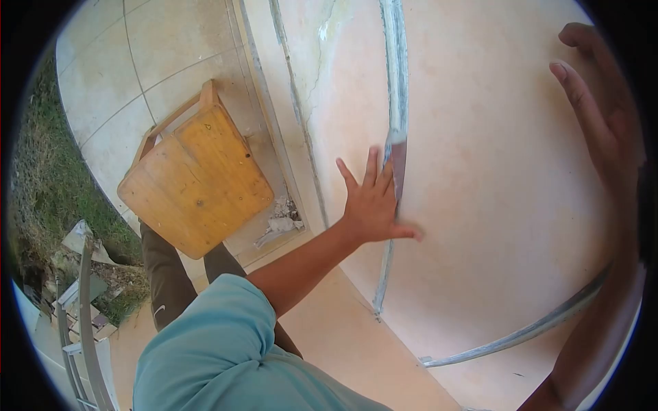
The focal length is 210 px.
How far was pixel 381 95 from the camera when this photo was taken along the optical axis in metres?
0.251

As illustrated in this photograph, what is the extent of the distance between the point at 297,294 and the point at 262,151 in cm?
75.1

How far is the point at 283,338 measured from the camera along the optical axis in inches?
20.50

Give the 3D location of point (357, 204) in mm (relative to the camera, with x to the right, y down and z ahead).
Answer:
(47, -17, 358)

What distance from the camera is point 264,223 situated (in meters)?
1.139

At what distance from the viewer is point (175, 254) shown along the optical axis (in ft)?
1.976

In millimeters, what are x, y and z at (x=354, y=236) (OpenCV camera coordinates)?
(39, 36, 344)

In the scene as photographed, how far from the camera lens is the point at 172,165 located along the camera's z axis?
0.310m

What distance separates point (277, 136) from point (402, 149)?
659mm

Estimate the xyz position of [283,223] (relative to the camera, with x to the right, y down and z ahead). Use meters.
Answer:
(-0.258, 0.051, 1.152)

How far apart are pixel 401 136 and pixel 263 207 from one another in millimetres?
352

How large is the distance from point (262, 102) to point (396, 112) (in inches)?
25.68

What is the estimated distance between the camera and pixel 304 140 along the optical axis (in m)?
0.611

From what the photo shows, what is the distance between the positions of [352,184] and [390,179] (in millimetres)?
72

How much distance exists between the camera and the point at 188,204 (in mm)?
376

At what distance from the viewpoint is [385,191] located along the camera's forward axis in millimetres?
333

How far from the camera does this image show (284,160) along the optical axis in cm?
90.7
